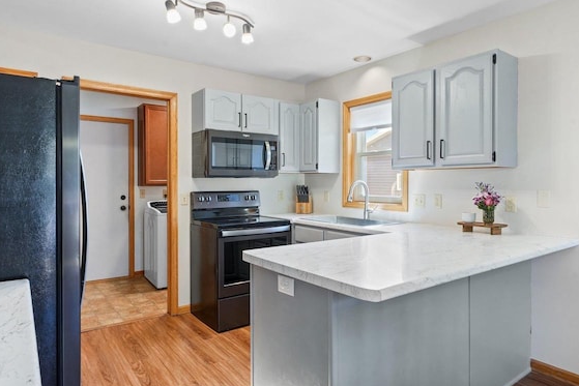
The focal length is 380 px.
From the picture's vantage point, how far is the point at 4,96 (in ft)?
4.10

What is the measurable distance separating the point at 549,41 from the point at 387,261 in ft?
6.24

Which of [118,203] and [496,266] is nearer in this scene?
[496,266]

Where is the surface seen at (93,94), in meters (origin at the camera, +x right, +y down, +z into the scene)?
(-2.27, -1.14, 4.39)

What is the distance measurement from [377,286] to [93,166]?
4.30 m

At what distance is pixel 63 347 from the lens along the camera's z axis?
1336 millimetres

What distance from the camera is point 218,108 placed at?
11.3 feet

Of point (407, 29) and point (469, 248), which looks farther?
point (407, 29)

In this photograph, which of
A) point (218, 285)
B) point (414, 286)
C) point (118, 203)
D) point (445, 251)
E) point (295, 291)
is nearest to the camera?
point (414, 286)

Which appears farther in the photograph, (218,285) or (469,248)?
(218,285)

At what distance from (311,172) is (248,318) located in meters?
1.53

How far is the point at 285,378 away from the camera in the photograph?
163cm

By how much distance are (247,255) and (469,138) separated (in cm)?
166

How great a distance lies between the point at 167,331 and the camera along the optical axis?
314 cm

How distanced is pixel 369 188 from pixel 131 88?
236 cm

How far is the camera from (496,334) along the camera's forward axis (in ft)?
7.19

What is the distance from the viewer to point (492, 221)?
2.50 metres

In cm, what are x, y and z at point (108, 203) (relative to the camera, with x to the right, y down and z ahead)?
(-222, 13, 467)

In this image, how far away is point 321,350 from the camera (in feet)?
4.77

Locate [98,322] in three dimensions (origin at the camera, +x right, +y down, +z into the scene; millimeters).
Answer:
(-1663, 1129, 3338)

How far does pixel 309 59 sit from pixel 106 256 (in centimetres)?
337

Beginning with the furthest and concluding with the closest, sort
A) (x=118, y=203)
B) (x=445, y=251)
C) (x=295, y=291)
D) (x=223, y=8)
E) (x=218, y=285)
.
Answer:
(x=118, y=203), (x=218, y=285), (x=223, y=8), (x=445, y=251), (x=295, y=291)

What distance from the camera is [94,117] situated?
14.9ft
